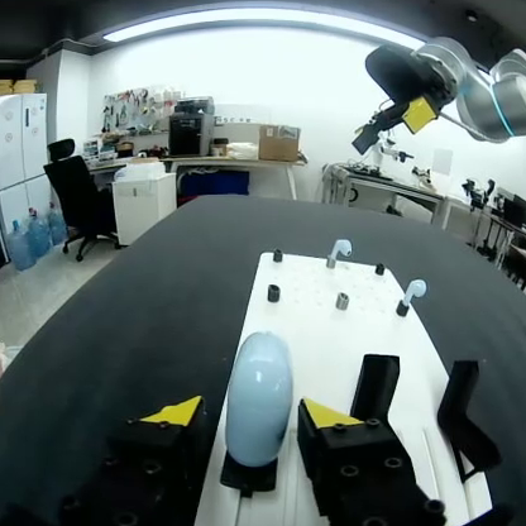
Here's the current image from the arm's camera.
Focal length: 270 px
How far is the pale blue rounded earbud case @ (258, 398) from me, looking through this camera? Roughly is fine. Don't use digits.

Eight centimetres

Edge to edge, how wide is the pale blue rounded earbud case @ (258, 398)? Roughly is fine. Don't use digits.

Two centimetres

